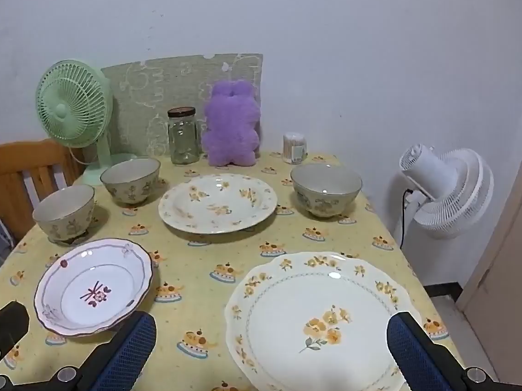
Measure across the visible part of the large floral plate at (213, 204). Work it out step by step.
Actual span ≈ 20.4 cm
Edges: (159, 203), (276, 203)
Span in pixels = 276 − 159 = 117 px
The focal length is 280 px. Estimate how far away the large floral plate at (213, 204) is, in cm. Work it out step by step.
Depth = focal length × actual span ÷ span in pixels = 280 × 20.4 ÷ 117 = 48.8 cm
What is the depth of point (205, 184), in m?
0.545
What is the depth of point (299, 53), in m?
0.629
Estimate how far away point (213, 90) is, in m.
0.656
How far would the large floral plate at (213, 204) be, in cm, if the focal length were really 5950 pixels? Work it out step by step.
Depth = focal length × actual span ÷ span in pixels = 5950 × 20.4 ÷ 117 = 1037.4 cm
